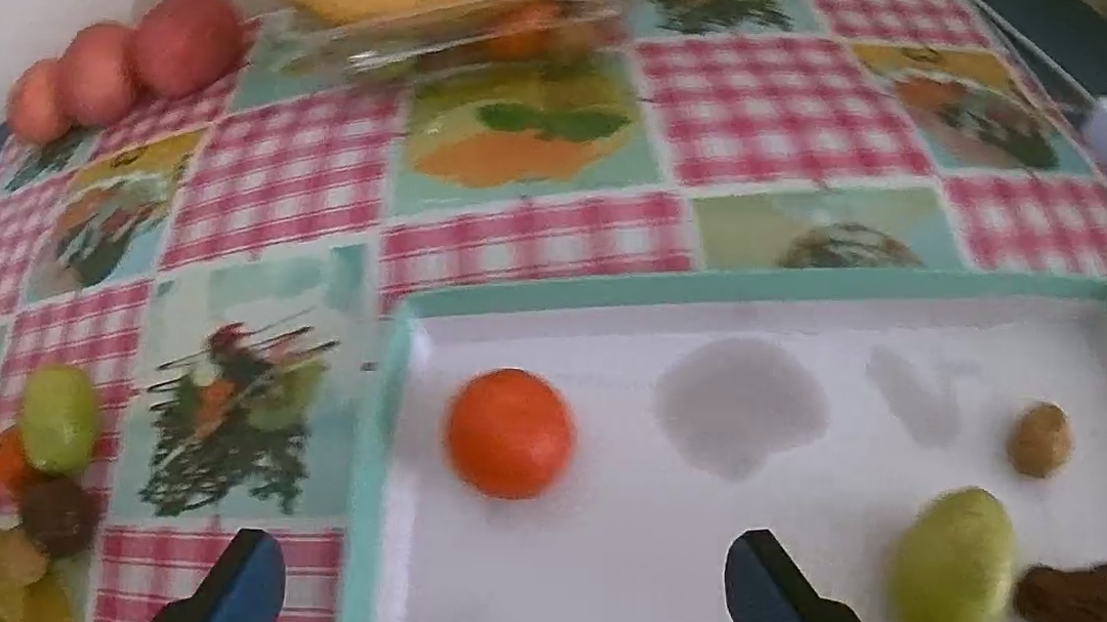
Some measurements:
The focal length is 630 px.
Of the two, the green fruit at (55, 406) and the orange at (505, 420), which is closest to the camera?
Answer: orange
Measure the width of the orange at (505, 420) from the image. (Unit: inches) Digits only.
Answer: 1.5
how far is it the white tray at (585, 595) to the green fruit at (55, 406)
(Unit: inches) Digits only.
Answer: 8.7
